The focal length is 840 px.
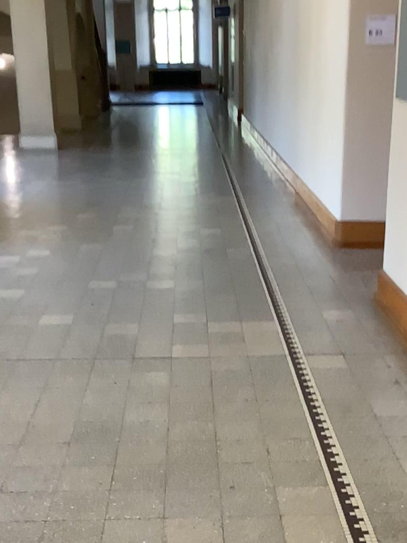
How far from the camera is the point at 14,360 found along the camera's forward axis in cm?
432

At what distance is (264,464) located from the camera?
323 cm

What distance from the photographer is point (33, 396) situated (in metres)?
3.87

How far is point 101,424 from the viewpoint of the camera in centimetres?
358

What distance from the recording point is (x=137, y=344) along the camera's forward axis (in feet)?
14.9

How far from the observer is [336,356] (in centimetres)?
434

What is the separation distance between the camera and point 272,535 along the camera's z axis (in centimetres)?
273

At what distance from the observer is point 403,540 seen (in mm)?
2683
